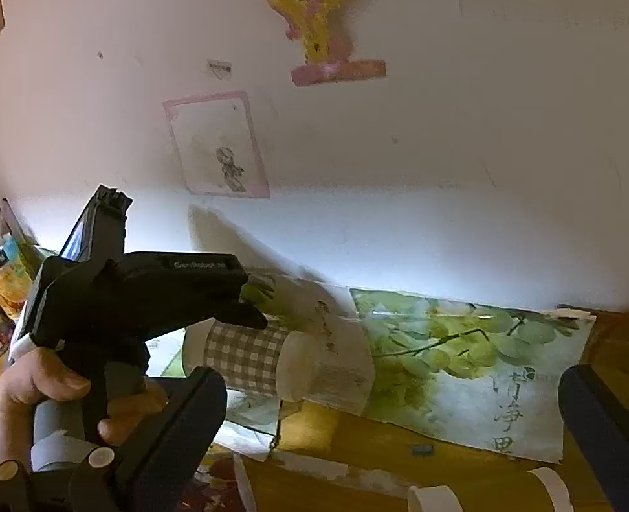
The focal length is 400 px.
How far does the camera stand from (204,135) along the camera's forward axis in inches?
9.56

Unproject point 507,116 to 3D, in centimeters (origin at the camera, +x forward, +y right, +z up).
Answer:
(15.7, 8.5, 6.4)

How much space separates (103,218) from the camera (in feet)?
0.70

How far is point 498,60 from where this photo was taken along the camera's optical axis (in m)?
0.14

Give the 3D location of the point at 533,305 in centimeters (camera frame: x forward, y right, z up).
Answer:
(21.0, 12.9, -3.0)

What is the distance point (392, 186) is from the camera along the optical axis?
207 mm

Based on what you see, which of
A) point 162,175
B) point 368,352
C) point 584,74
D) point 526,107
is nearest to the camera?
point 584,74

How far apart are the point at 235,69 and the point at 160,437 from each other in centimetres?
18.9

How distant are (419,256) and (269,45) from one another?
0.477ft

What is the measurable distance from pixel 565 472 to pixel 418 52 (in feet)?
0.90

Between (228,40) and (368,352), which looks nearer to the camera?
(228,40)

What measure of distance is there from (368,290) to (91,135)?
0.26 meters

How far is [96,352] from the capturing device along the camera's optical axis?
0.17 metres

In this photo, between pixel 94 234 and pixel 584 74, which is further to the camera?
pixel 94 234

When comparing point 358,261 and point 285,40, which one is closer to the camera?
point 285,40

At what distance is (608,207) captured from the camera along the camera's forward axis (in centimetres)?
15.7

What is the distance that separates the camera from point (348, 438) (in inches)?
11.11

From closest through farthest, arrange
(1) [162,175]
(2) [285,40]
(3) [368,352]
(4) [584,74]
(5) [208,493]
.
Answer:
(4) [584,74] < (2) [285,40] < (5) [208,493] < (1) [162,175] < (3) [368,352]

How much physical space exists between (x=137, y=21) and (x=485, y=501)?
0.35 meters

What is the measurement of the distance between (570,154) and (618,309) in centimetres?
10.7

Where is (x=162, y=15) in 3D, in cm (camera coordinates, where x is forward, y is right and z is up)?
(20.1, -10.1, 14.3)

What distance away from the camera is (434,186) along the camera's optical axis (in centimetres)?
19.6

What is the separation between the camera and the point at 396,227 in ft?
0.73
